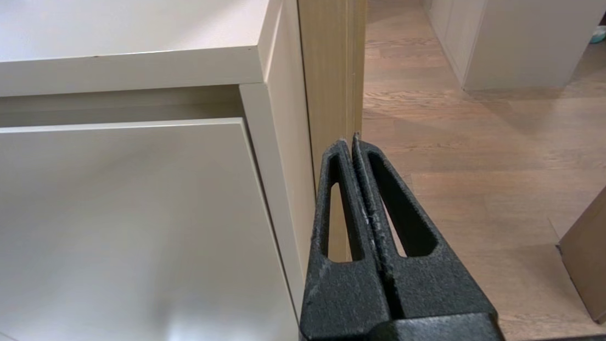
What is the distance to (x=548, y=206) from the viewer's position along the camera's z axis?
41.59 inches

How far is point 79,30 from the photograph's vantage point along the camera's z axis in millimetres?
213

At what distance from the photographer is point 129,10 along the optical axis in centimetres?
22.4

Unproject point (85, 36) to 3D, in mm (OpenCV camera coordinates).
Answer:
(-132, -81, 212)

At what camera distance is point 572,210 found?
3.441 ft

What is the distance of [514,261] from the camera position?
0.95 metres

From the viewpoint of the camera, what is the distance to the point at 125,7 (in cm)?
22.5

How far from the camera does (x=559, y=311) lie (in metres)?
0.87

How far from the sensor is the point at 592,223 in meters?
0.81

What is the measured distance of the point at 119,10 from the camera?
22.4 cm
